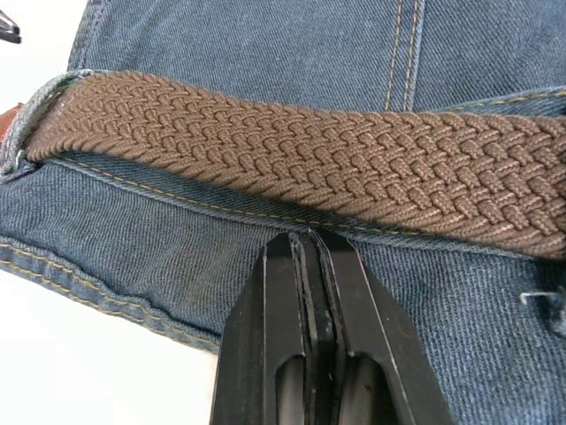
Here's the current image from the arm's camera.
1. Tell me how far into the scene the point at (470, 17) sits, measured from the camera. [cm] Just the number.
10.4
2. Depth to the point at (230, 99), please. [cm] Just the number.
10.3
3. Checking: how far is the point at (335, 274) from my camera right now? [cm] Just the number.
7.0
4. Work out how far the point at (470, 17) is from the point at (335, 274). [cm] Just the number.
9.3
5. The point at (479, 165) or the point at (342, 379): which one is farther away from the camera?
point at (479, 165)
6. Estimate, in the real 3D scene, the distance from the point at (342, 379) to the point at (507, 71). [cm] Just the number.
9.6
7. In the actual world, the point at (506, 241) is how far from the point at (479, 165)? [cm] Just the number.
1.8
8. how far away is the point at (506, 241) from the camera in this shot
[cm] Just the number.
7.6
